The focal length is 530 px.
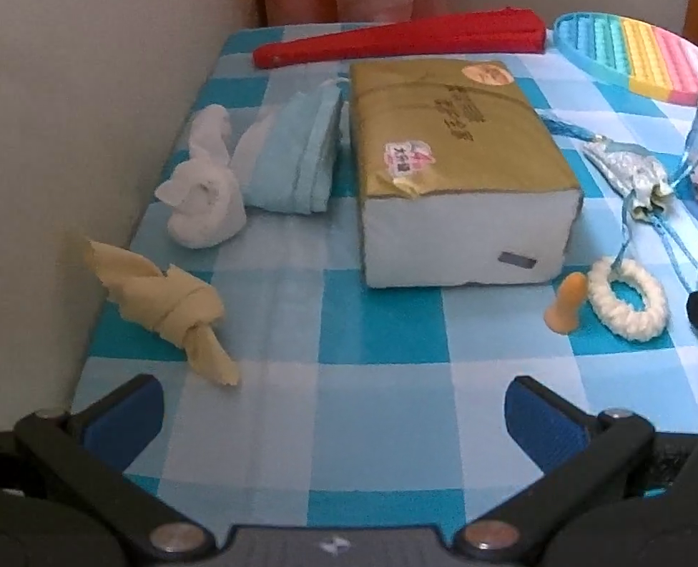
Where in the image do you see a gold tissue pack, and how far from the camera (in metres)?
[454,159], 0.220 metres

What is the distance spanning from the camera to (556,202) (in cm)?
21.5

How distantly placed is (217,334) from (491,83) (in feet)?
0.643

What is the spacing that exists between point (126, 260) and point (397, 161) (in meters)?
0.127

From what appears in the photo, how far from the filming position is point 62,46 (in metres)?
0.195

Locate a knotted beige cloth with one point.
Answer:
[177,303]

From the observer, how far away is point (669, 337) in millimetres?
225

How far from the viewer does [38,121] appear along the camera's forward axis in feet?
0.606

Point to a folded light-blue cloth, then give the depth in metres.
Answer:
(295, 157), 0.283 metres

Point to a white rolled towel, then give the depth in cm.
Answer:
(204, 189), 26.2 cm

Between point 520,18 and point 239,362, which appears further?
point 520,18

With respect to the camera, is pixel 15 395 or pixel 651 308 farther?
pixel 651 308

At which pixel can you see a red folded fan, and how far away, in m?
[398,41], 0.441 m

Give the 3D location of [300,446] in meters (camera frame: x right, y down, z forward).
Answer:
(-0.018, 0.063, 0.198)

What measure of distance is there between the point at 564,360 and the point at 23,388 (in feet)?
0.746

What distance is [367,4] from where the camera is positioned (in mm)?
555

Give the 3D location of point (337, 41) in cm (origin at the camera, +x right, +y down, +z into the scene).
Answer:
(-1.0, -21.5, 44.1)

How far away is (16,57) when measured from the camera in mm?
163

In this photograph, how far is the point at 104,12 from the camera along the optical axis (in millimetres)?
230

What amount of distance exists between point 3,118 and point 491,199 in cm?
19.6

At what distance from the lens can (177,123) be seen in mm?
358

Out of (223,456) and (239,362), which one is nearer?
(223,456)

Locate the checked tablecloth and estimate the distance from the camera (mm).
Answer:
(383, 339), 234 mm
